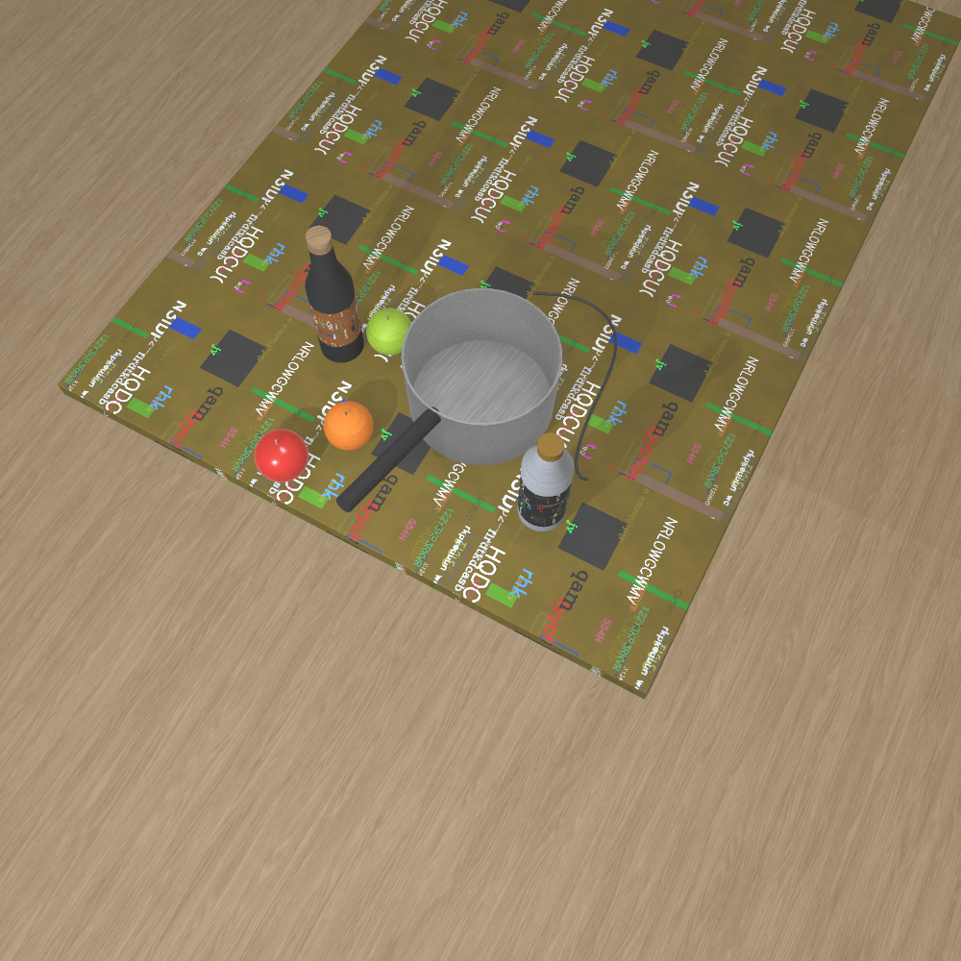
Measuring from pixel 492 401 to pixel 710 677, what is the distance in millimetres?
1009

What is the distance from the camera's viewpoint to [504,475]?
129.8 centimetres

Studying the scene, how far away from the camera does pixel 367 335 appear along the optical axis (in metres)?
1.347

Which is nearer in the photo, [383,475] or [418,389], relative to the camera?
[383,475]

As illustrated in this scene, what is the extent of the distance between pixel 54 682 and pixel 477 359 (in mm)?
1263

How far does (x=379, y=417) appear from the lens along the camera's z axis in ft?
4.376

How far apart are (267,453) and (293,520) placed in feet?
3.283

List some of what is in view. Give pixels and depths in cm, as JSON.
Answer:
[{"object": "bottle", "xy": [332, 300], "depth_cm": 124.3}]

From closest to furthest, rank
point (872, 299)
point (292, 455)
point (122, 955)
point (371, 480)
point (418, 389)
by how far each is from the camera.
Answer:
1. point (371, 480)
2. point (292, 455)
3. point (418, 389)
4. point (122, 955)
5. point (872, 299)

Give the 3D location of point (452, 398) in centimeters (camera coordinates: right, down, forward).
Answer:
(-3.8, -11.0, 134.2)

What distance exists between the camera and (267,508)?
2.237 metres

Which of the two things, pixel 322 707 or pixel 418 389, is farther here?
pixel 322 707

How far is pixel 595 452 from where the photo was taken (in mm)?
1312

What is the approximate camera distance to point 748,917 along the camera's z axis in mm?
1881

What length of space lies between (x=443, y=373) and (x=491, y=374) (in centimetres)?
6.5

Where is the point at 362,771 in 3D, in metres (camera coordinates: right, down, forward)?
(-0.234, 0.579, 1.993)

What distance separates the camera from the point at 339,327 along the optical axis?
4.247 feet

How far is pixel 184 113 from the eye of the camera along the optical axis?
107.92 inches
